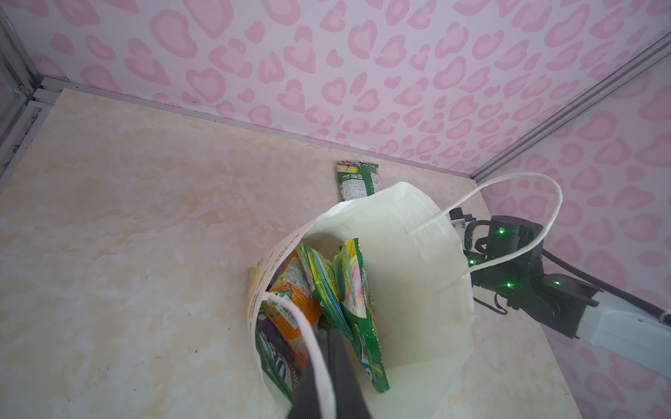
The camera sees pixel (49, 43) at a depth of 39 centimeters.
Of pixel (188, 371) and pixel (232, 219), the one in front from the camera's view is pixel (188, 371).
A straight line from pixel (593, 267) to pixel (235, 68) would be 97 centimeters long.
Pixel (107, 185) lies at a distance from pixel (232, 219) of about 20 centimeters.
From the look of it, pixel (153, 322) is 33 centimeters from the camera.
In camera coordinates, pixel (593, 267) has a depth of 61 centimeters.
Pixel (107, 185) lies at roughly 38 centimeters from the camera.
In the real scene, pixel (188, 371) and pixel (153, 322) are separated by 8 centimeters, point to point.
